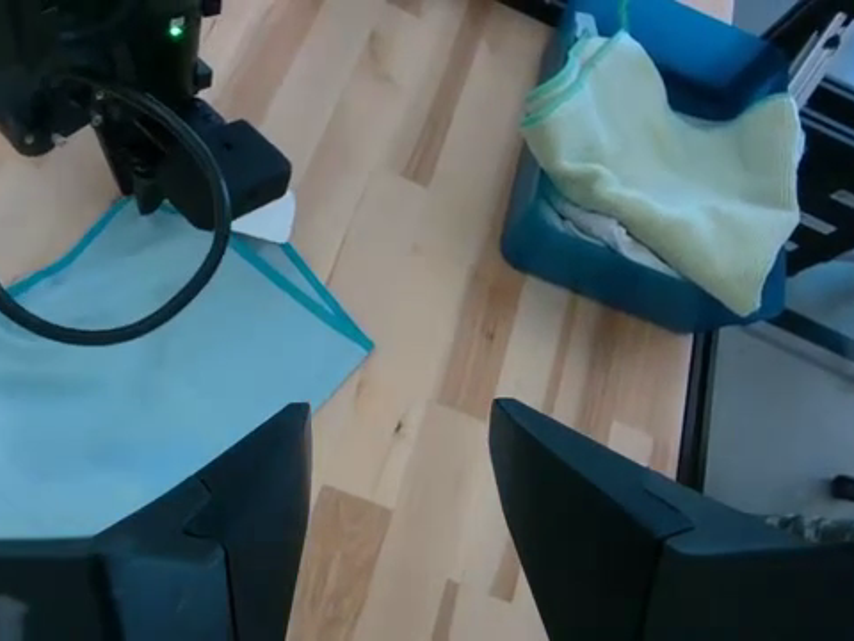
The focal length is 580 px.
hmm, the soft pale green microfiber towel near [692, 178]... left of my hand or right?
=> The soft pale green microfiber towel near [692, 178] lies to the gripper's right.
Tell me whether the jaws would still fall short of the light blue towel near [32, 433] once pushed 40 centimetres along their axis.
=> No.
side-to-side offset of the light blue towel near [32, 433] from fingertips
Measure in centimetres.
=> The lateral move that lines the hand up with the light blue towel near [32, 433] is 18.6 centimetres to the left.
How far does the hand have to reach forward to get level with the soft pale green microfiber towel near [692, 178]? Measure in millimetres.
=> The fingertips would come level with the soft pale green microfiber towel near [692, 178] after a forward move of 354 millimetres.
